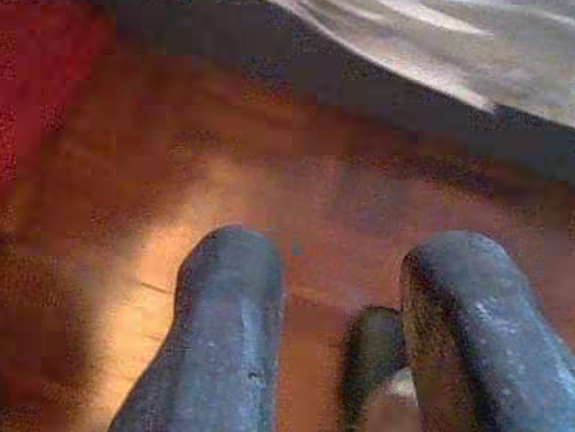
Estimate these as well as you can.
In the real scene, pixel (333, 263) and pixel (178, 297) are separated by 585 millimetres, point to point.
Measured from the camera, pixel (216, 124) is 678 millimetres away.
Of pixel (333, 263) and pixel (178, 297), the one in front from the camera's view is pixel (178, 297).
